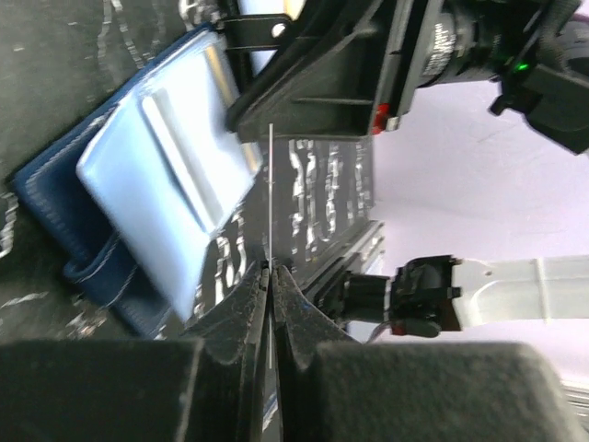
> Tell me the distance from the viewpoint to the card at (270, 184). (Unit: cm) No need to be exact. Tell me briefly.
About 33 cm.
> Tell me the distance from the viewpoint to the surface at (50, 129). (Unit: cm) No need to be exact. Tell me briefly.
About 15 cm.
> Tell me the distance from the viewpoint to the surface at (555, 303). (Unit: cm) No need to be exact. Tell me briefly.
About 41 cm.
